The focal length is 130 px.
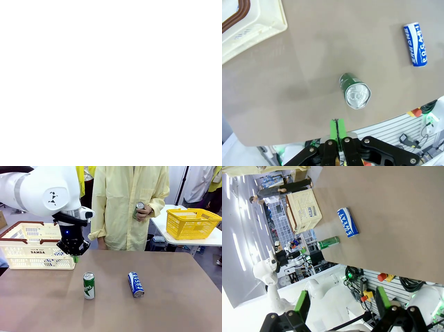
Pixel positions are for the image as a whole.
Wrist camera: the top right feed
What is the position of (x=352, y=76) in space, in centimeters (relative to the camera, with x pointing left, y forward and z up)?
(-5.1, 30.0, 2.3)

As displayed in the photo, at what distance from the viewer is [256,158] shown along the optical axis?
1102 mm

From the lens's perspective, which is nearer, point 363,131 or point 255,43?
point 255,43

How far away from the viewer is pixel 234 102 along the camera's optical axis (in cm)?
32.9

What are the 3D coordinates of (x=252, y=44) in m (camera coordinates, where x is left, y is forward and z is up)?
(0.202, 0.266, 0.107)

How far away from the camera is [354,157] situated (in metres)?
0.082

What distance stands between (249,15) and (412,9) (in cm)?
46.4

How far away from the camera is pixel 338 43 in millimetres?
325

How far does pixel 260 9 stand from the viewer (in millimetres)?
125

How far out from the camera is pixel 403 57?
35.8 cm

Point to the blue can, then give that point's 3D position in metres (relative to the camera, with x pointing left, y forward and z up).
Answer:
(416, 43), at (-0.255, 0.302, 0.126)

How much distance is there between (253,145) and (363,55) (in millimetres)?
509

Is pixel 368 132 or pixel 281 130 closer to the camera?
pixel 281 130

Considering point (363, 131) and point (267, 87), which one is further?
point (363, 131)

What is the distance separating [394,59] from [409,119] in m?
0.414

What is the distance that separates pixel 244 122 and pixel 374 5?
1.871 feet

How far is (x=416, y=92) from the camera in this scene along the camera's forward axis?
15.97 inches

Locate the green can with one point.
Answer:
[355, 91]

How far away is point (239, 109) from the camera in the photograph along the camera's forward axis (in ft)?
1.106
